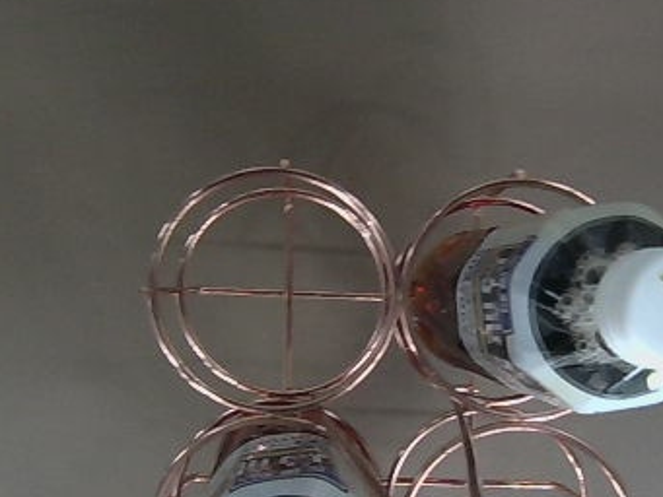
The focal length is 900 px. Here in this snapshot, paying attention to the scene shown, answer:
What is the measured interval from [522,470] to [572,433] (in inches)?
1.33

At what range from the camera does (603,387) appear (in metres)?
0.264

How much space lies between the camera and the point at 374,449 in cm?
47.3

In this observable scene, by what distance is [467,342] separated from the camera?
1.098 ft

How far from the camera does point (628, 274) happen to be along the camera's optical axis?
0.239 metres

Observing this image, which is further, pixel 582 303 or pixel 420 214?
pixel 420 214

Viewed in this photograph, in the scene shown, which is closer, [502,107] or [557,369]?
[557,369]

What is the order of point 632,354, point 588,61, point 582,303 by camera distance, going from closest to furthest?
point 632,354 < point 582,303 < point 588,61

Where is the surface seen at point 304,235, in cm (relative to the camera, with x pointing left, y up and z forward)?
(1.4, 0.6, 47.1)

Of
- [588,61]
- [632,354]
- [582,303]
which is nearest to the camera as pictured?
[632,354]

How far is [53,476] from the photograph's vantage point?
0.475 m

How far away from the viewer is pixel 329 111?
469 millimetres

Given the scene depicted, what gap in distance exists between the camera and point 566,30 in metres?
0.466

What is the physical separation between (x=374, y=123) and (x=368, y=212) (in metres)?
0.046

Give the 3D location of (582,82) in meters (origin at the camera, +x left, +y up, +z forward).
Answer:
(-0.129, 0.085, 0.467)

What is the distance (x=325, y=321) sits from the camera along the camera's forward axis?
0.472 metres

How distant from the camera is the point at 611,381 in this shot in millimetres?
260

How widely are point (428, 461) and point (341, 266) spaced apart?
11.3 centimetres

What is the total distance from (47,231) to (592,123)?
0.284 m

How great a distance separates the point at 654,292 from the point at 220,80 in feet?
0.948

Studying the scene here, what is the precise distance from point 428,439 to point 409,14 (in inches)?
8.65

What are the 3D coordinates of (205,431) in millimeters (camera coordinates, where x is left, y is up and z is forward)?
(63, -92, 453)

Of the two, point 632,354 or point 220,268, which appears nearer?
point 632,354
